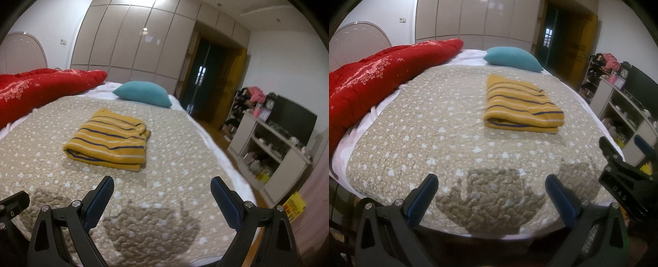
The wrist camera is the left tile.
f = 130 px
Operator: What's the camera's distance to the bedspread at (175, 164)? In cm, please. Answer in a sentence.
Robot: The bedspread at (175, 164) is at a depth of 36.3 centimeters.
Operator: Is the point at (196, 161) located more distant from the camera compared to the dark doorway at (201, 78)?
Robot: Nope
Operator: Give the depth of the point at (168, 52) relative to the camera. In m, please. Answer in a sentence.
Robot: In this image, the depth of the point at (168, 52) is roughly 1.837 meters.
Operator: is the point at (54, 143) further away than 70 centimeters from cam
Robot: Nope
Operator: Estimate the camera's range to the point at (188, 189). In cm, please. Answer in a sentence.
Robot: The point at (188, 189) is at a depth of 28.8 centimeters.
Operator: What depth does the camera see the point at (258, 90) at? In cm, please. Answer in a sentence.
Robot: Looking through the camera, the point at (258, 90) is about 154.1 centimeters away.
